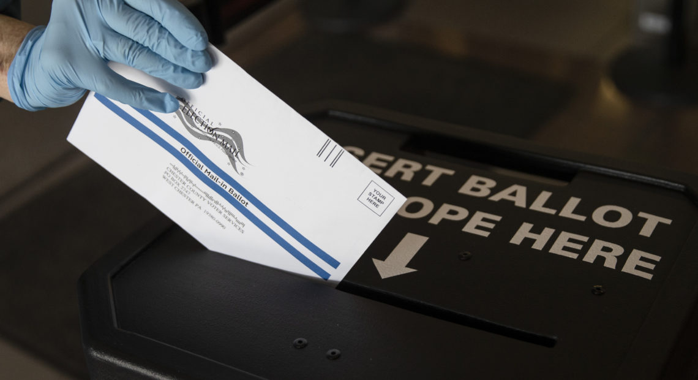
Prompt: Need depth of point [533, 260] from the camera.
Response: 78 centimetres.

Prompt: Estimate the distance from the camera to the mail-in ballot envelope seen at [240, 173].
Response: 78 centimetres.

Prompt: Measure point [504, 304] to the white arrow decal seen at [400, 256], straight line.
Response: 8 centimetres.

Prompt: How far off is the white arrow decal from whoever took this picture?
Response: 80 centimetres.

